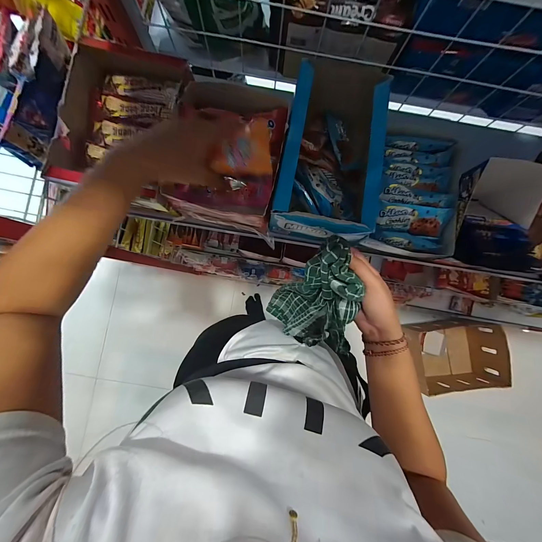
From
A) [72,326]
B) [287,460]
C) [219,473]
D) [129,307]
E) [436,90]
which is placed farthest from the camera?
[129,307]

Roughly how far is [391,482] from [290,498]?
0.273 ft

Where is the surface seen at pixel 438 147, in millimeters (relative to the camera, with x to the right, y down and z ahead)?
(270, -200, 406)

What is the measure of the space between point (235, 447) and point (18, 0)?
2.787ft

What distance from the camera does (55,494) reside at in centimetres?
14.9

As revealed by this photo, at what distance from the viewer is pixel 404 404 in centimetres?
32.4

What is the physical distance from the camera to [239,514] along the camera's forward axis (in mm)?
161

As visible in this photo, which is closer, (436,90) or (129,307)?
(436,90)

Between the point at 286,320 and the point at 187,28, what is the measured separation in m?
0.510

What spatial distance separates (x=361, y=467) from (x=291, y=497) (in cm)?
6.0

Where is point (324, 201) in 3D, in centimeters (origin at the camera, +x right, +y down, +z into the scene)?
(8.2, -10.7, 38.7)

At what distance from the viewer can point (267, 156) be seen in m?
0.309

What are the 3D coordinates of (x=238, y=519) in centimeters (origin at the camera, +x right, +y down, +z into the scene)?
(-2.0, 15.7, 16.0)

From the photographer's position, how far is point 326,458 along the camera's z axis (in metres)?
0.202

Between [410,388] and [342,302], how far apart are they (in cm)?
13.9

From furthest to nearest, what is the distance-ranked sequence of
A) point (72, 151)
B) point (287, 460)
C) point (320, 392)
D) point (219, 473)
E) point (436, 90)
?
1. point (436, 90)
2. point (72, 151)
3. point (320, 392)
4. point (287, 460)
5. point (219, 473)

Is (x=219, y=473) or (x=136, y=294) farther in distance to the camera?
(x=136, y=294)

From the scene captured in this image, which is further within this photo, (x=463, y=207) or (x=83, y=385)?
(x=83, y=385)

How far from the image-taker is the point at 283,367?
331 millimetres

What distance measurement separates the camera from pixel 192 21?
0.389 metres

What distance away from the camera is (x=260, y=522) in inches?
6.29

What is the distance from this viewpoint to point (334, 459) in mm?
202

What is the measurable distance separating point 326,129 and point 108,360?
56.52 inches
